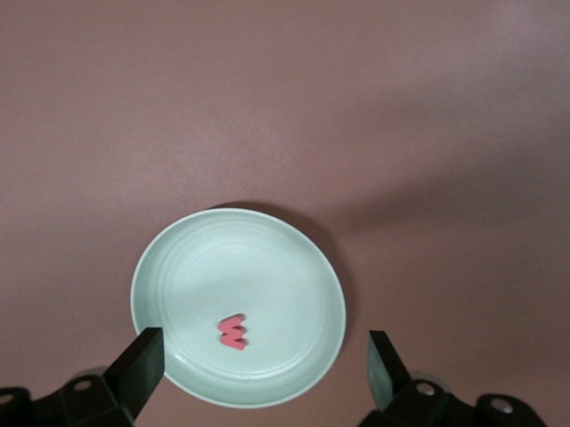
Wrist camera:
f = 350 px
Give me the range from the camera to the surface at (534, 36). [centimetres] Roughly 26.8 cm.
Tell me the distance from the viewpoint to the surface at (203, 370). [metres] The surface at (203, 370) sits about 0.348 m away.
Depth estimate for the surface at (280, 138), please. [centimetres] The camera is 30.2 cm from the surface at (280, 138).
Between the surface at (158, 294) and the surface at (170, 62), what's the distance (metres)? About 0.213 m.
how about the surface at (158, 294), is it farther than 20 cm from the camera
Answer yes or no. Yes
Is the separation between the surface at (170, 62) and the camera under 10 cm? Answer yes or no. No
